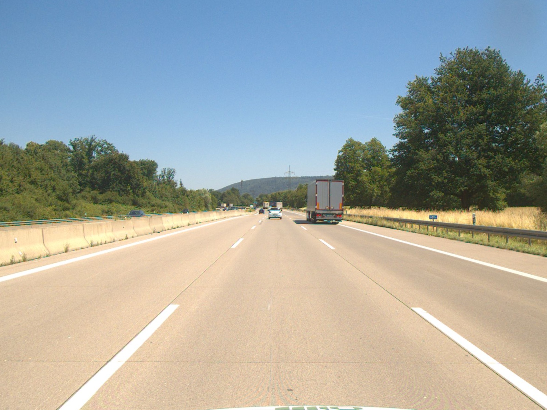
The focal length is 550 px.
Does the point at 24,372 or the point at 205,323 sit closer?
the point at 24,372

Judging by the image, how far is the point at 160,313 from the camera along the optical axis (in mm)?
7917

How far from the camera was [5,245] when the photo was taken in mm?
14323

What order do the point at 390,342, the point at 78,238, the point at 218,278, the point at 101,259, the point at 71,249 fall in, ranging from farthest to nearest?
the point at 78,238 → the point at 71,249 → the point at 101,259 → the point at 218,278 → the point at 390,342

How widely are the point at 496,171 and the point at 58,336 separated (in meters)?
59.1

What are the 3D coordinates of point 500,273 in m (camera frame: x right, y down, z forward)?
(5.44, 1.56, 13.08)

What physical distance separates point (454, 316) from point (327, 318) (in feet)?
6.07

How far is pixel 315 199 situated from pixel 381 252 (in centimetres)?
3092

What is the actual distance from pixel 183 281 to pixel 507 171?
56125 mm

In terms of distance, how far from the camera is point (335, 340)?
6.34 metres

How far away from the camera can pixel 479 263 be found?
1530 centimetres

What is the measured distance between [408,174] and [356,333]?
57.1m

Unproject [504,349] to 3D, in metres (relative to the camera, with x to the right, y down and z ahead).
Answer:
(2.52, 1.50, 5.96)

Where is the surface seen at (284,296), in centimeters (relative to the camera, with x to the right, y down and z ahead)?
(18, 148, 942)

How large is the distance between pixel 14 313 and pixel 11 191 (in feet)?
239

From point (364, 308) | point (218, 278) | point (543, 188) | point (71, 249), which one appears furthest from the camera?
point (543, 188)

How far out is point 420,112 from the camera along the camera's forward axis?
64191 millimetres

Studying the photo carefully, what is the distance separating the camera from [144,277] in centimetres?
1172

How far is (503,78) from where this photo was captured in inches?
2470

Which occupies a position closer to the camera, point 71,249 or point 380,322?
point 380,322

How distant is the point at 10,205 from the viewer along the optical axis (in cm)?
6462

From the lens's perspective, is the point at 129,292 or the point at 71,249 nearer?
the point at 129,292

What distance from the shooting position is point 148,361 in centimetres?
548
